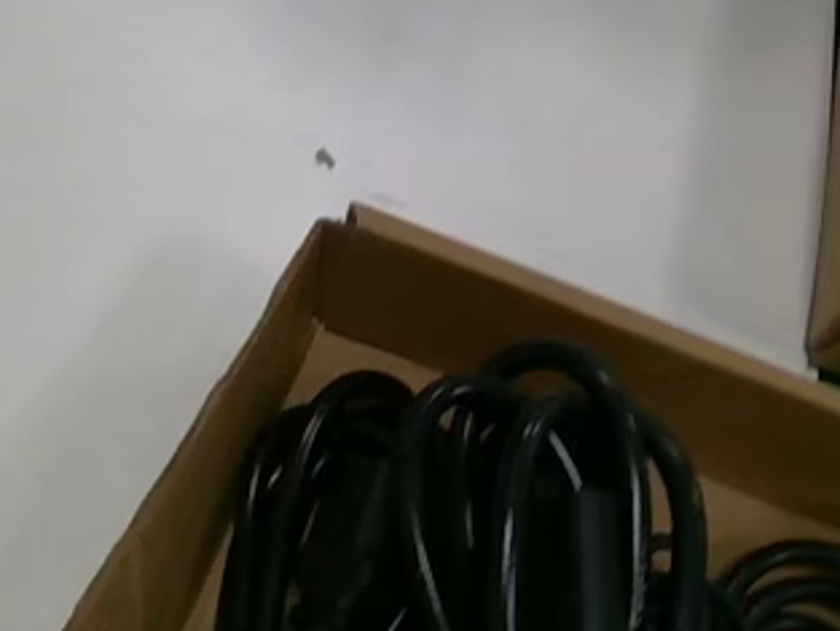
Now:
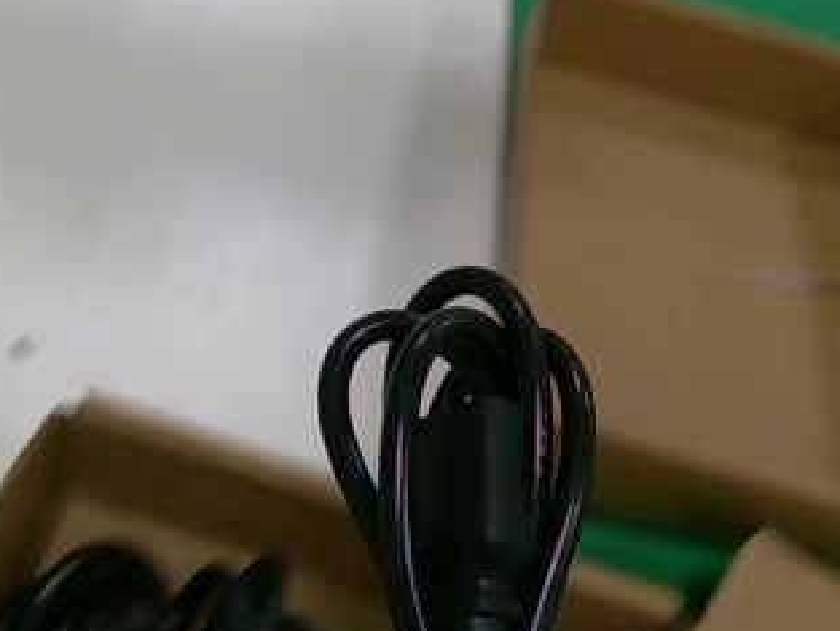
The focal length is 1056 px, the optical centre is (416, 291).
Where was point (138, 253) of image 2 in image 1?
[441, 76]
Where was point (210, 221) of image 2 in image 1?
[517, 51]
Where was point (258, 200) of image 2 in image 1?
[569, 33]
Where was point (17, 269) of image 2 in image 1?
[318, 80]
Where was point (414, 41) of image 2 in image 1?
out of view
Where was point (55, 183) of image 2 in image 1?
out of view
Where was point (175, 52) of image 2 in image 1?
out of view
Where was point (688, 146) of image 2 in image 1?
out of view
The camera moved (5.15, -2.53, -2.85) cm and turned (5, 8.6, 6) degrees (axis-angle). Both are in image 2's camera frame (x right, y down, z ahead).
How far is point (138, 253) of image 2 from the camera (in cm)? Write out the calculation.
Same point in image 1: (441, 76)
Lens distortion: small
Corrected for the turn = (441, 76) rotated by (-5, -8.6, -6) degrees = (265, 176)
Shift in x = 265 - 138 = 127 px
Pixels from centre = 265 - 416 = -151 px
Depth = (focal length * move right - pixels from centre * move ahead) / shift = (1056 * 5.15 - (-151) * (-2.85)) / 127 = (5438.4 - 430.35) / 127 = 5008.05 / 127 = 39.4 cm
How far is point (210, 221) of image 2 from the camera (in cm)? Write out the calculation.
Same point in image 1: (517, 51)
Lens distortion: small
Corrected for the turn = (517, 51) rotated by (-5, -8.6, -6) degrees = (338, 146)
Shift in x = 338 - 210 = 128 px
Pixels from centre = 338 - 416 = -78 px
Depth = (focal length * move right - pixels from centre * move ahead) / shift = (1056 * 5.15 - (-78) * (-2.85)) / 128 = (5438.4 - 222.3) / 128 = 5216.1 / 128 = 40.8 cm
